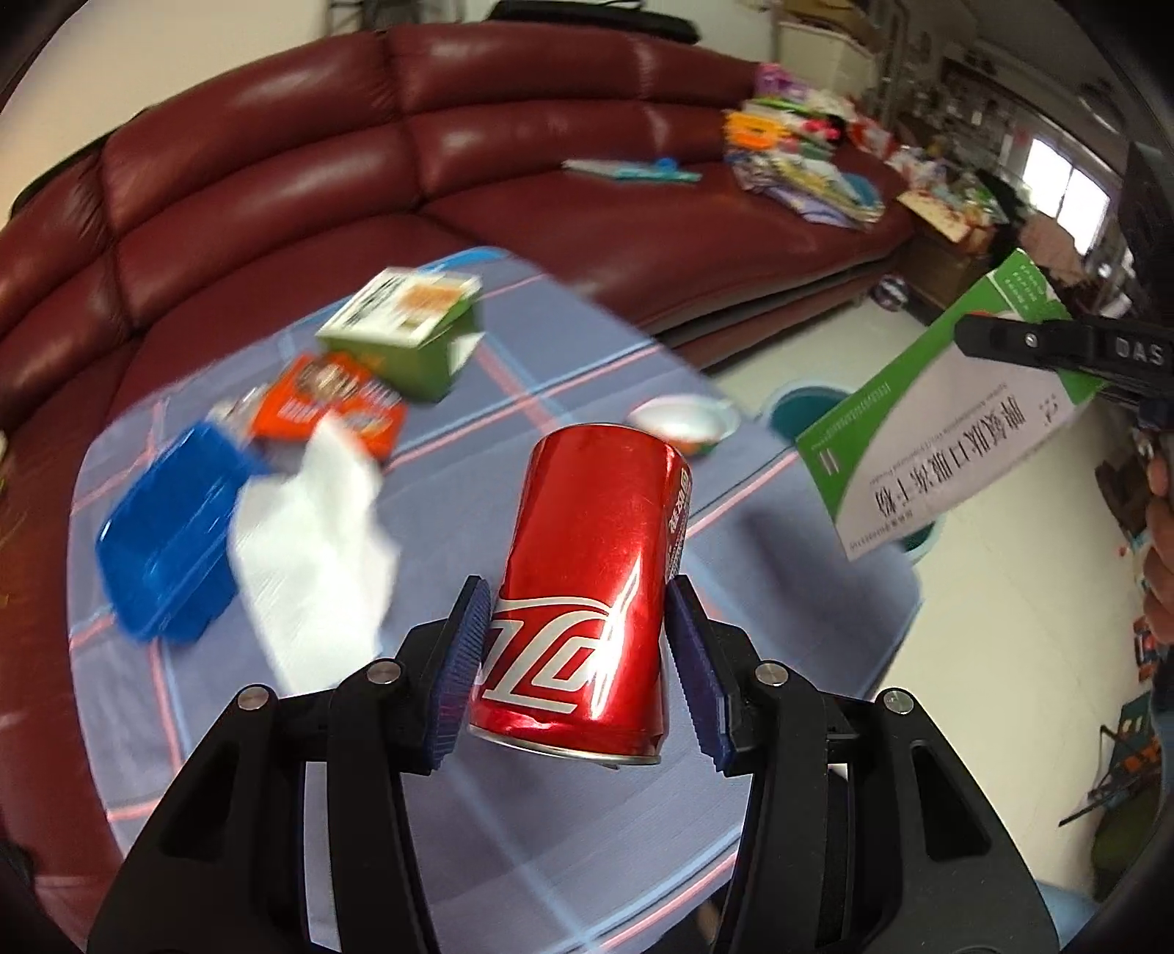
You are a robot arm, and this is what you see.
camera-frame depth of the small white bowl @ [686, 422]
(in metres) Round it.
0.31
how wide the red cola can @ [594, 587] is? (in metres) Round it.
0.04
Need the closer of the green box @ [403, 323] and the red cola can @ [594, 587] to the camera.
red cola can
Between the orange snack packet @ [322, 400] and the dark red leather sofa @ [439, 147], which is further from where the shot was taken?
dark red leather sofa
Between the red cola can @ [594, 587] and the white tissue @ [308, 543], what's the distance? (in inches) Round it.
8
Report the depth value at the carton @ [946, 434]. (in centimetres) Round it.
14
